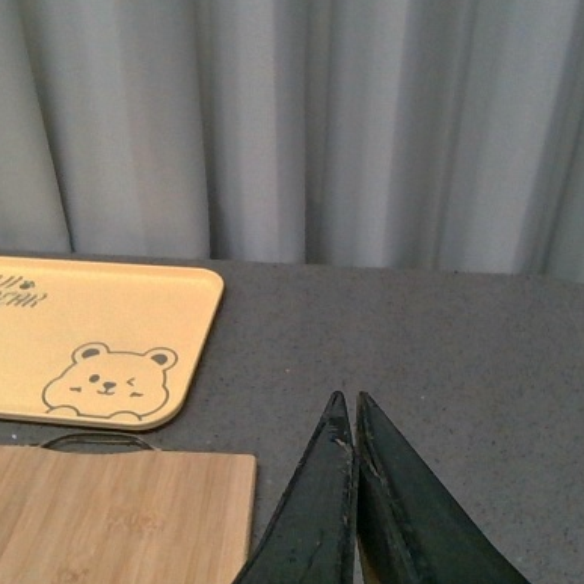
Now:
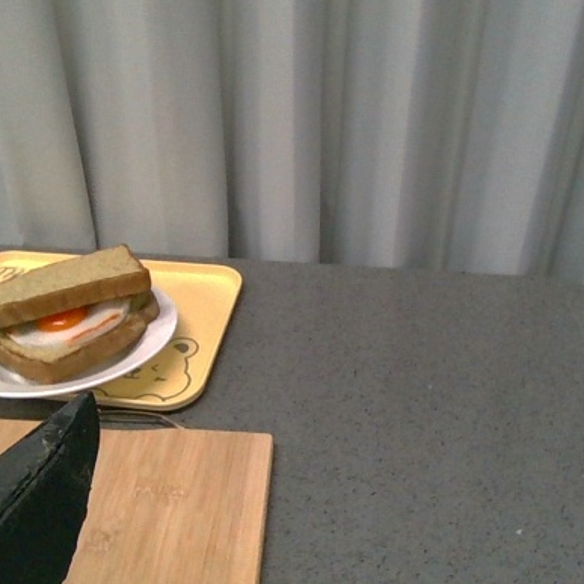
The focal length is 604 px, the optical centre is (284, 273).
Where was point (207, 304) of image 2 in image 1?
[186, 310]
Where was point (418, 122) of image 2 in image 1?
[407, 116]
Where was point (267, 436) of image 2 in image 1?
[250, 458]
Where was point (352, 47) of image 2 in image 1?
[336, 36]
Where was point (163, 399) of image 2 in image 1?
[139, 416]
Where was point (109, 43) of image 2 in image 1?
[77, 34]
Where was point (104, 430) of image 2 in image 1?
[75, 454]
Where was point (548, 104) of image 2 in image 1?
[543, 96]
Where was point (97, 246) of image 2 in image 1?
[72, 249]
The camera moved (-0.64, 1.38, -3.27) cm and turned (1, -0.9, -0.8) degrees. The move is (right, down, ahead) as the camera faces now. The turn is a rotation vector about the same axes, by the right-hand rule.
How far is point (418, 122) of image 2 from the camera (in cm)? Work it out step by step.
Same point in image 1: (407, 116)
Lens distortion: small
With the camera's turn undone = (407, 116) rotated by (-1, 0.9, 0.8) degrees = (418, 128)
Parallax in y = 128 − 122 = 6 px, too small to triangulate
Estimated depth ≈ 64.1 cm
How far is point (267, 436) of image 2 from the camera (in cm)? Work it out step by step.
Same point in image 1: (250, 458)
Lens distortion: small
With the camera's turn undone = (250, 458) rotated by (-1, 0.9, 0.8) degrees = (257, 469)
Parallax in y = 469 − 436 = 33 px
Pixels from centre = 469 − 273 = 196 px
Depth = (focal length × move down − pixels from centre × move ahead) / parallax = (604 × 1.38 − 196 × (-3.27)) / 33 = (833.52 − (-640.92)) / 33 = 1474.44 / 33 = 44.7 cm
